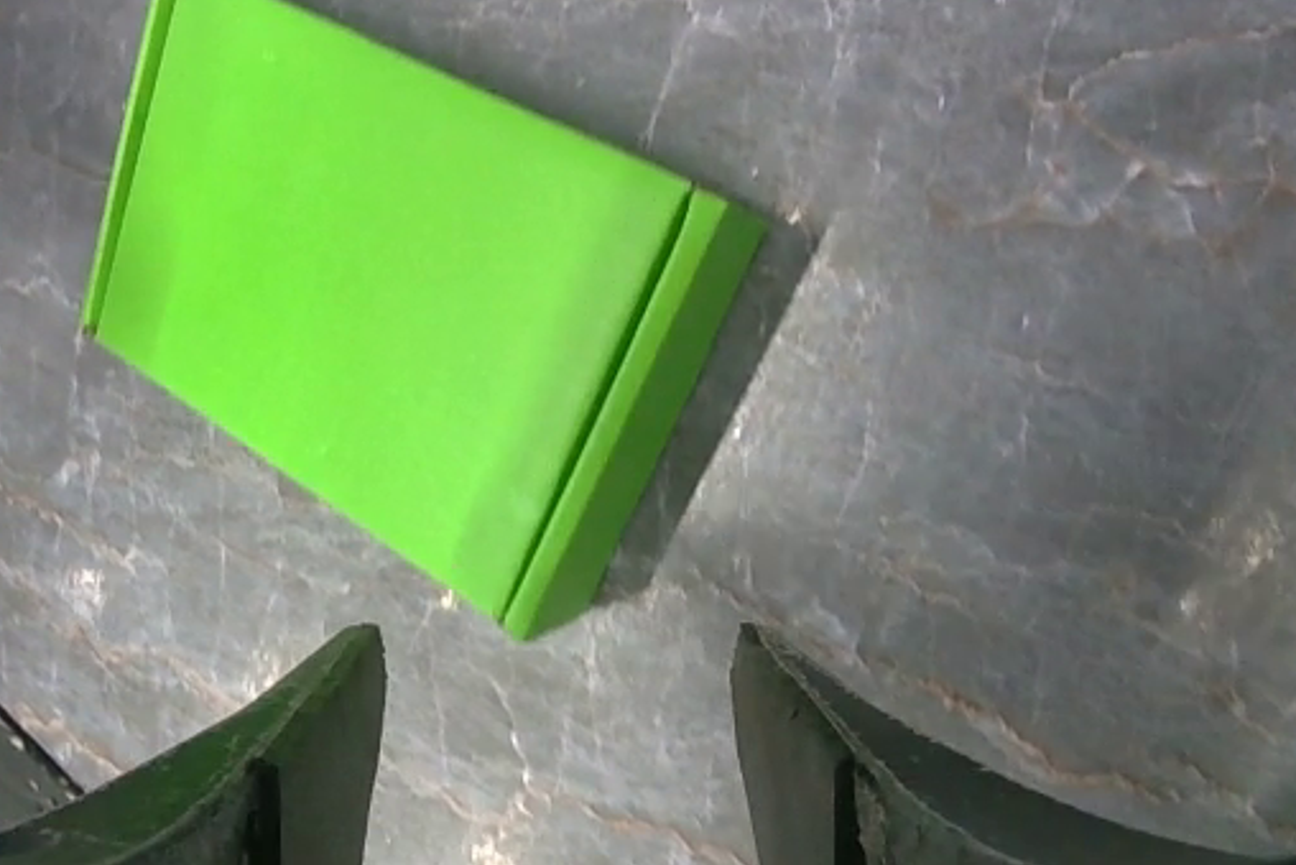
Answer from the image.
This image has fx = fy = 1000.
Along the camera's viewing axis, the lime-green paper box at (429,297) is 17.2 cm out.
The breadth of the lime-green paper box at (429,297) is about 7.8 cm.
